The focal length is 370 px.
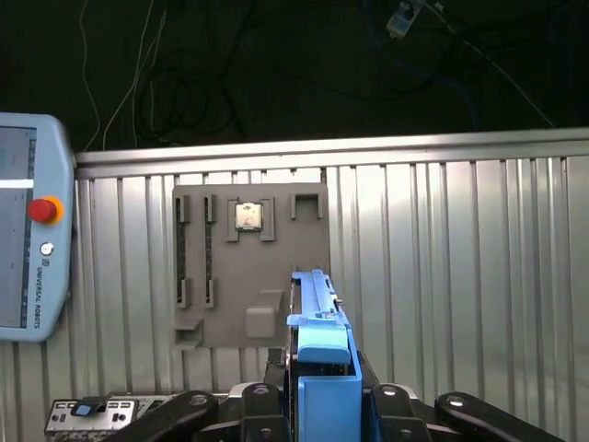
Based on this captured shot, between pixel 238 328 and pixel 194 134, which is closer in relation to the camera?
pixel 238 328

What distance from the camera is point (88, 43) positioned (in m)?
1.340

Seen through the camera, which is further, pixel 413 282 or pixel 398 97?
pixel 398 97

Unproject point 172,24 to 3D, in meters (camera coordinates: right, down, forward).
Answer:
(-0.448, -0.740, 1.325)

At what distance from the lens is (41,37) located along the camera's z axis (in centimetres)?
134.7

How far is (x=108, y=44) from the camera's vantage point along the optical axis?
1336mm

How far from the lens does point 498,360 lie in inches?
18.96

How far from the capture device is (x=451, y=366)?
1.586 feet

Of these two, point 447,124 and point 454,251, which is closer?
point 454,251

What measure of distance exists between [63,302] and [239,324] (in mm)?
232

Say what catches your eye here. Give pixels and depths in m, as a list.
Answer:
- red button [41, 210]: 0.442 m
- disk [317, 308]: 0.156 m

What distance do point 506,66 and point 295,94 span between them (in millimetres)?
769

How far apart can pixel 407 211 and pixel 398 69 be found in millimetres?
1016

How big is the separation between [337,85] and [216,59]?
0.449 metres

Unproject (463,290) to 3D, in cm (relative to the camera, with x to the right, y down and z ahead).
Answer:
(22.5, 8.6, 48.3)

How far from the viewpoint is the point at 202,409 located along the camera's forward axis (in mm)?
98

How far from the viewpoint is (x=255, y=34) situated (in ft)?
4.309

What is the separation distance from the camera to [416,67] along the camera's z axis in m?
1.309
